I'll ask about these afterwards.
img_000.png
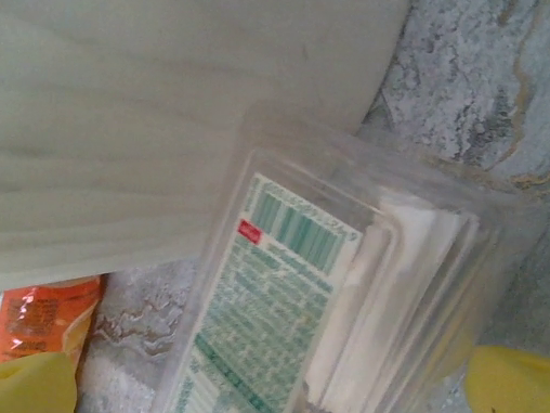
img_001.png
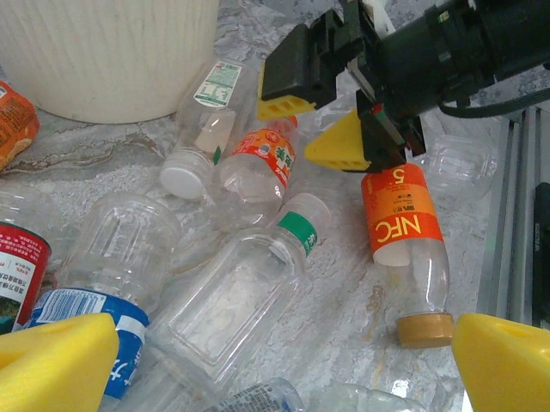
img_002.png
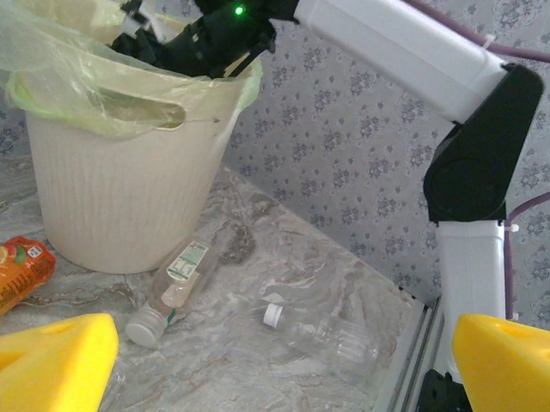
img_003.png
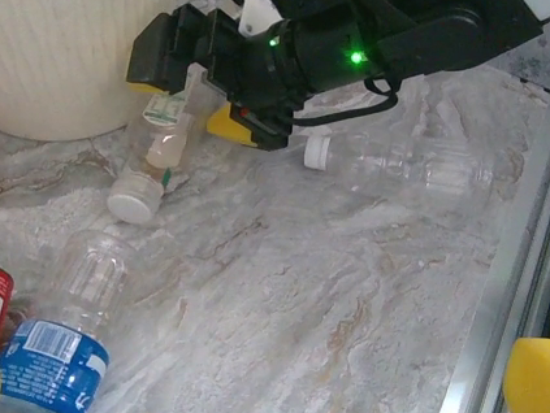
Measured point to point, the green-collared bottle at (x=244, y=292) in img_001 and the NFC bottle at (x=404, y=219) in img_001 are fourteen centimetres apart.
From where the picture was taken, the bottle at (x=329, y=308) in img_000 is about seven centimetres away.
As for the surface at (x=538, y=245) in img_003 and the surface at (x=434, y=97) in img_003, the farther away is the surface at (x=434, y=97) in img_003.
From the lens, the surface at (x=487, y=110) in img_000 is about eleven centimetres away.
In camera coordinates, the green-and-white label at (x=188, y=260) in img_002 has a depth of forty-six centimetres.
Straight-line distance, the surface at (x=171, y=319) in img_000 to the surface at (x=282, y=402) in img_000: fourteen centimetres.
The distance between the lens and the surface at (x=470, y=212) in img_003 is forty-nine centimetres.
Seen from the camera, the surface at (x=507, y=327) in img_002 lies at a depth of eight centimetres.
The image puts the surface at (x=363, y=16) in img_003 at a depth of thirty-one centimetres.
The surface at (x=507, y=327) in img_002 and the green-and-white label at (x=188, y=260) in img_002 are forty-two centimetres apart.
